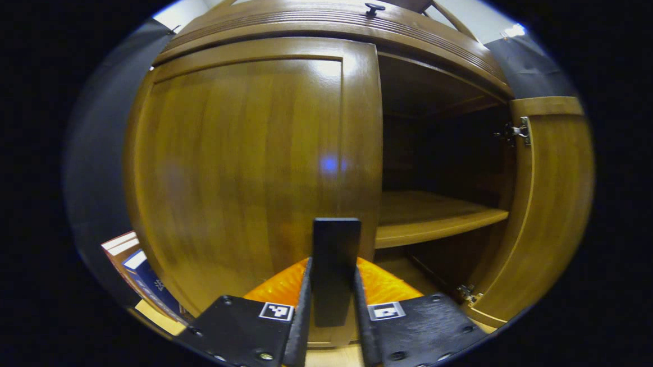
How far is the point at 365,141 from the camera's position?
0.431 ft

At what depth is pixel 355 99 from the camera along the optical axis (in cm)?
12.6

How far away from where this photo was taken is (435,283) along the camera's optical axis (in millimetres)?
337

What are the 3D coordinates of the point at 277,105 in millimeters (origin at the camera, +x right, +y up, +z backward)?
(-38, 67, -122)

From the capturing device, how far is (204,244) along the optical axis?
131 mm

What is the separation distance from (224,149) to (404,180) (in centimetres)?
49.2

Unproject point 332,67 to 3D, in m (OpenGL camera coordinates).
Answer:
(0.004, 0.110, -0.121)

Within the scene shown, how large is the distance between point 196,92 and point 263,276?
20.3 centimetres

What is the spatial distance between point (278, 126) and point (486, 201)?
356mm

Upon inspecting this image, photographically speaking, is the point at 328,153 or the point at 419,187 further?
the point at 419,187

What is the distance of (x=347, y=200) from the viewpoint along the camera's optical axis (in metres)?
0.135

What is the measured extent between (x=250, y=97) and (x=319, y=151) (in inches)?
2.97

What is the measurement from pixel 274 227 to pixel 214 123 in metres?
0.108

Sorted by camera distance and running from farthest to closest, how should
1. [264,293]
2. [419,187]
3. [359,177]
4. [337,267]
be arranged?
[419,187]
[359,177]
[337,267]
[264,293]

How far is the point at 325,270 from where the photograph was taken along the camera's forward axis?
0.113 m

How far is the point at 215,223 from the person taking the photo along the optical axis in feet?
0.425

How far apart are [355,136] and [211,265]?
191mm

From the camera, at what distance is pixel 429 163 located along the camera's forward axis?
0.426 meters

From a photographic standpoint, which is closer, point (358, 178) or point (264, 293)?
point (264, 293)

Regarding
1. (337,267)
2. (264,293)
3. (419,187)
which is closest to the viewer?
(264,293)

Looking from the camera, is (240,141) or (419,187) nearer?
(240,141)

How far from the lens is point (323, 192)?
134 mm

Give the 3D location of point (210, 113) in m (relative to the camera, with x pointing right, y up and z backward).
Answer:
(-0.098, 0.065, -0.116)
